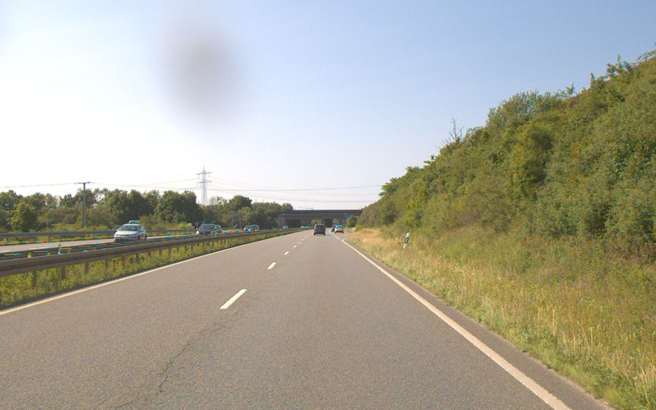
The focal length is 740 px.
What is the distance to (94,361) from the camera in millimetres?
8078

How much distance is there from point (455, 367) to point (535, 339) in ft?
5.47

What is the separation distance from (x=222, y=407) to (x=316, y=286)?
11627 millimetres

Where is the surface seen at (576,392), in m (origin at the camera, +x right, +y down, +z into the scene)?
(2.26, 1.63, 6.68)

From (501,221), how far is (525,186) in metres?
2.75

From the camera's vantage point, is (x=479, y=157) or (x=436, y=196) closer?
(x=479, y=157)

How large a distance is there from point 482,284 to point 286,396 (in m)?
9.44

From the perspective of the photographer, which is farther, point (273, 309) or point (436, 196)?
point (436, 196)

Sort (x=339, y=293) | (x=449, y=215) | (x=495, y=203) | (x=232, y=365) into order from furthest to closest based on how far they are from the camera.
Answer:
(x=449, y=215) → (x=495, y=203) → (x=339, y=293) → (x=232, y=365)

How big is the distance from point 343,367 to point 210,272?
51.0 feet

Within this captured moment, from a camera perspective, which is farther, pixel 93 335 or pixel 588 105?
pixel 588 105

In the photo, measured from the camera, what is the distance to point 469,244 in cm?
3071

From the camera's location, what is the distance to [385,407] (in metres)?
6.05

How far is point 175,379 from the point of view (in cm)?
722

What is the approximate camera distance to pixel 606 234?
16.9m

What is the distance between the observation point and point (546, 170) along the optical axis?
82.2ft

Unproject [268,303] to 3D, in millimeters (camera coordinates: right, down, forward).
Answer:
(-1116, 1784, 14013)

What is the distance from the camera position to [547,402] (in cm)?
625

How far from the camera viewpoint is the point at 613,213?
18273mm

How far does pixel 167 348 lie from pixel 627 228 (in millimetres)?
10625

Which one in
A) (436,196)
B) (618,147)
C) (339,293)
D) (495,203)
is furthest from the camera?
(436,196)

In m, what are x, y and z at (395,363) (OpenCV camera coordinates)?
(0.73, 1.65, 8.07)

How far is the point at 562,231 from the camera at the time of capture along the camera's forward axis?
70.9ft
